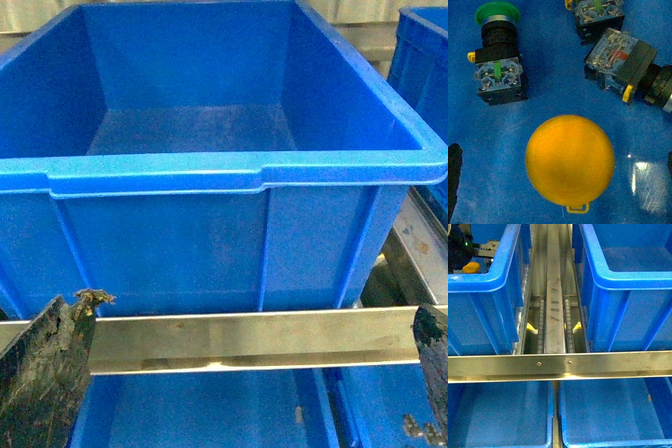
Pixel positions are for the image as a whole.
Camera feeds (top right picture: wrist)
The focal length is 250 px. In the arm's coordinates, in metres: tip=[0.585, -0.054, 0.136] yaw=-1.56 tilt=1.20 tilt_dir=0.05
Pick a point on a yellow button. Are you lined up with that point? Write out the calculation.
Yellow button: at (569, 159)
Going straight down, the gripper lands at: (561, 150)
Gap right in the picture ≈ 0.004 m
Gap up in the picture ≈ -0.003 m
Picture right, in the arm's axes = (cos(yaw), sin(yaw)) = (cos(-1.56), sin(-1.56)) = (0.011, -1.000)
Picture up, in the arm's axes = (-sin(yaw), cos(yaw)) = (1.000, 0.011)
Move = gap right × picture right + gap up × picture up = 0.004 × (0.011, -1.000) + (-0.003) × (1.000, 0.011) = (-0.003, -0.004) m
Target = tip + move = (0.585, -0.054) + (-0.003, -0.004) = (0.582, -0.058) m
Distance to move = √((-0.003)² + (-0.004)²) = 0.005 m
Lined up (within 0.02 m)? 0.005 < 0.02, so yes
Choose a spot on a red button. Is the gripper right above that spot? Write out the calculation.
Red button: at (665, 85)
Going straight down, the gripper lands at: (561, 150)
Gap right in the picture ≈ 0.067 m
Gap up in the picture ≈ 0.056 m
Picture right, in the arm's axes = (cos(yaw), sin(yaw)) = (cos(-1.56), sin(-1.56)) = (0.011, -1.000)
Picture up, in the arm's axes = (-sin(yaw), cos(yaw)) = (1.000, 0.011)
Move = gap right × picture right + gap up × picture up = 0.067 × (0.011, -1.000) + 0.056 × (1.000, 0.011) = (0.057, -0.066) m
Target = tip + move = (0.585, -0.054) + (0.057, -0.066) = (0.642, -0.120) m
Distance to move = √(0.057² + (-0.066)²) = 0.087 m
Lined up (within 0.02 m)? 0.087 ≥ 0.02, so no
